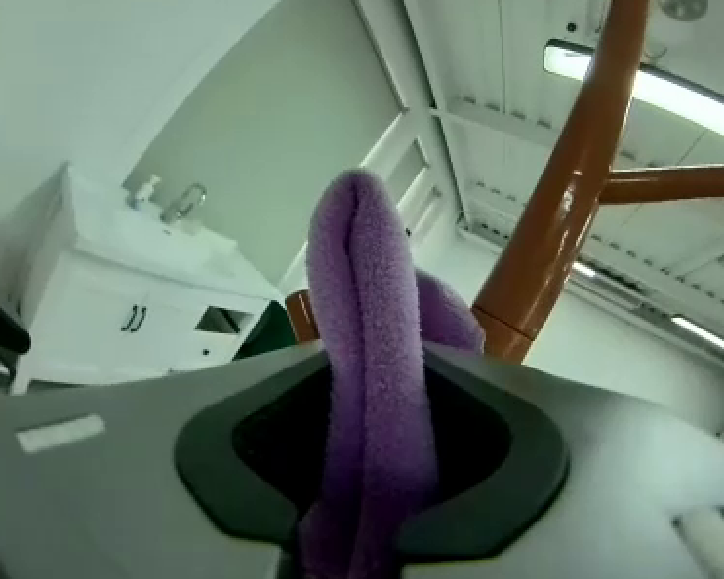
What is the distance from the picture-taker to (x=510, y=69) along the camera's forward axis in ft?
4.962

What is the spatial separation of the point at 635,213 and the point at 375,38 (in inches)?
108.35

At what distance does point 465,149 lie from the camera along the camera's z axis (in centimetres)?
292.0

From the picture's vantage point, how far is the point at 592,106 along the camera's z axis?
0.111 metres

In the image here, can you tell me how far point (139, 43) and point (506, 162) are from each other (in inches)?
124.74

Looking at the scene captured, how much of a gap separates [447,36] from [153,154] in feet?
6.740

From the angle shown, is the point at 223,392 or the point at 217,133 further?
the point at 217,133

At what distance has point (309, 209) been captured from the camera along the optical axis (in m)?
2.213

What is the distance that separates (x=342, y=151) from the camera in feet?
6.816

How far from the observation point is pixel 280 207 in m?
1.984

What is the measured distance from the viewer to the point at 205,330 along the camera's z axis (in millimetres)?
1321

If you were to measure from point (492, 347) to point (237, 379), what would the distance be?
0.100 m

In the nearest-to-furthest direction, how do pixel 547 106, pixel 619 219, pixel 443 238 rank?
pixel 547 106, pixel 619 219, pixel 443 238

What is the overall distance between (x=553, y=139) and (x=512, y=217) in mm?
1668

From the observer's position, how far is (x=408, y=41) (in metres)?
1.682

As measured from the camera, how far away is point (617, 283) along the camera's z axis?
3246 millimetres

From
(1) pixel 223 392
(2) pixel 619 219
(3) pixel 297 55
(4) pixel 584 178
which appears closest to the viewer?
(1) pixel 223 392

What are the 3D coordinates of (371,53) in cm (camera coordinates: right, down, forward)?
(5.1, -166.2, 166.0)

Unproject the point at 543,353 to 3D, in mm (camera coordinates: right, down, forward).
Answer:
(2550, 1048, 3957)

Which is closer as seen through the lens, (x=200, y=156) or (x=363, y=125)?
(x=200, y=156)

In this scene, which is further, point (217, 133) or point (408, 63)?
point (408, 63)

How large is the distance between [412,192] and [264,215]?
1865 mm

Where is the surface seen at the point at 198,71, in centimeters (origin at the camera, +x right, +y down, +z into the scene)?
(-73.3, -87.4, 94.4)
